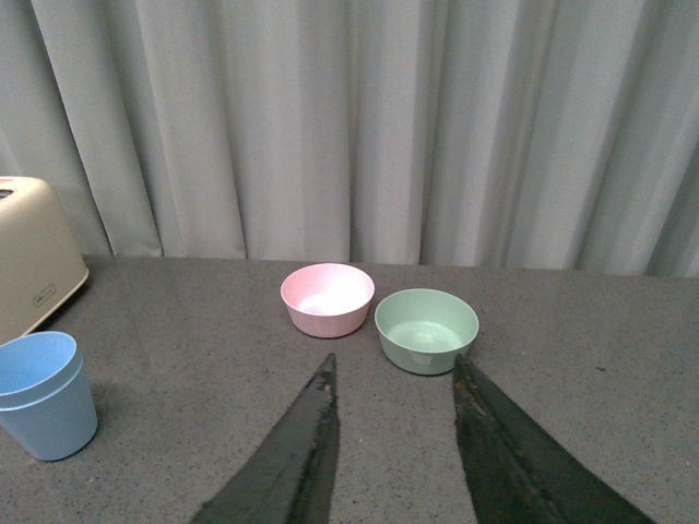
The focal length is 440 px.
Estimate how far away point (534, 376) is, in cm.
48.4
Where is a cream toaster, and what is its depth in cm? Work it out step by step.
Location: (42, 264)
Edge pixels: (44, 181), (44, 319)
Span in the image = 319 - 181 = 138 px
Real span: about 17.6 cm
Distance from the camera = focal length * real span / span in the image = 440 * 17.6 / 138 = 56.1 cm
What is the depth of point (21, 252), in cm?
51.2
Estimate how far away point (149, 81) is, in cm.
58.4
